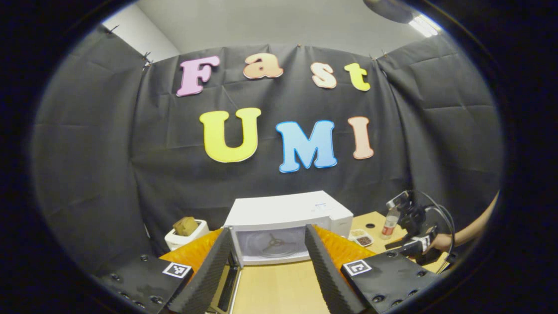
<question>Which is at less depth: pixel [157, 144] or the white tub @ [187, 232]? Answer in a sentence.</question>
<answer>Weighing pixel [157, 144] against the white tub @ [187, 232] for camera distance, the nearer is the white tub @ [187, 232].</answer>
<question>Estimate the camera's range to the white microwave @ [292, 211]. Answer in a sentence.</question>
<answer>The white microwave @ [292, 211] appears at a camera distance of 53.5 cm.</answer>
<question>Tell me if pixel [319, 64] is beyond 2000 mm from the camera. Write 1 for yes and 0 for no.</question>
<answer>0</answer>
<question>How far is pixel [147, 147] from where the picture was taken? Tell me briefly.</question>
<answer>Along the camera's viewing axis, pixel [147, 147] is 71.6 cm out.</answer>
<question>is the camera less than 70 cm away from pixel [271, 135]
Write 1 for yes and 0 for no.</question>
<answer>0</answer>
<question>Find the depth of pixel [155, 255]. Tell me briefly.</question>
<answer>Looking through the camera, pixel [155, 255] is about 64.0 cm away.</answer>
